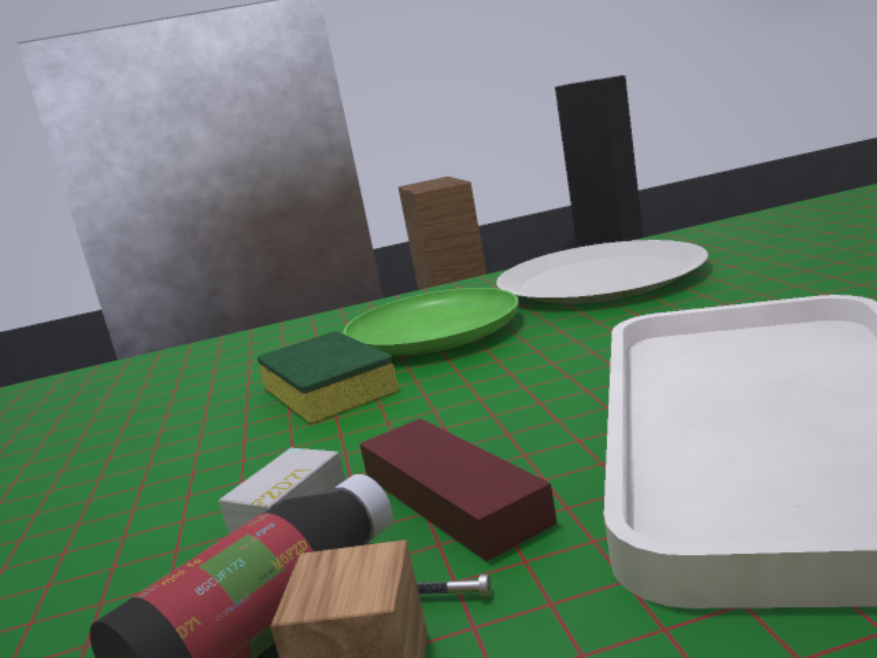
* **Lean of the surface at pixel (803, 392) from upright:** 90 deg
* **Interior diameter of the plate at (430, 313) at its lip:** 0.15m
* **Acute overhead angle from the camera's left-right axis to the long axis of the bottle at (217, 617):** 51 deg
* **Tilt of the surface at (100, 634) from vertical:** 0 deg
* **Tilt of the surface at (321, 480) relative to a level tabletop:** 90 deg
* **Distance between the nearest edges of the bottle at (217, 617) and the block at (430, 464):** 0.02m
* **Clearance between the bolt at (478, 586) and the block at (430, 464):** 0.02m
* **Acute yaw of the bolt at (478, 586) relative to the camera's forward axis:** 76 deg
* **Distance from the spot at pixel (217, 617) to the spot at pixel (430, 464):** 0.15m
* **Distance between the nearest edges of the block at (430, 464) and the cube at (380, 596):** 0.05m
